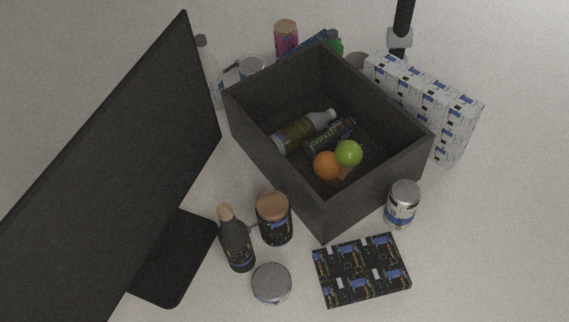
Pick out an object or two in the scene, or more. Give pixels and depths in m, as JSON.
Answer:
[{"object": "book", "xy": [360, 270], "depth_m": 0.921}, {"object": "can", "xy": [271, 283], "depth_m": 0.908}, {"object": "bottle", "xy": [234, 239], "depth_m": 0.841}, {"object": "jar", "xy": [285, 36], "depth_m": 1.261}]

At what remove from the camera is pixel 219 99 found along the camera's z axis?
3.984 ft

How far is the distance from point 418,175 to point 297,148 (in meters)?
0.309

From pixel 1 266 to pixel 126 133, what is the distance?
0.872 feet

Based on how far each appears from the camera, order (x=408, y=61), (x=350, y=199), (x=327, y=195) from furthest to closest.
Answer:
(x=408, y=61)
(x=327, y=195)
(x=350, y=199)

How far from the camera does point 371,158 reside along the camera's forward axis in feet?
3.650

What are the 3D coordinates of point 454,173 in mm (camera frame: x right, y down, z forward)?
(415, 31, 1075)

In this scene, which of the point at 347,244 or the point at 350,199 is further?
the point at 347,244

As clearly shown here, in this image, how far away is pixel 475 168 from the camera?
3.541 feet

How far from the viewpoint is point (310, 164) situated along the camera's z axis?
111.4 cm

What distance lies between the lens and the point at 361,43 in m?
1.369

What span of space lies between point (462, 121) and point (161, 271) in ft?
2.391

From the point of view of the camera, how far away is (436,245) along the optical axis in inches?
38.22

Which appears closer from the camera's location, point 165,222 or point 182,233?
point 165,222

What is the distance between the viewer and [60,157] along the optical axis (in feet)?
2.004

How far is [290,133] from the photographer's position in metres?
1.097

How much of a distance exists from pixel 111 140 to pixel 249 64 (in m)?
0.570

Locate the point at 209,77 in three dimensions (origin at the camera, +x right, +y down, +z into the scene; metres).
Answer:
(-0.193, -0.215, 1.143)
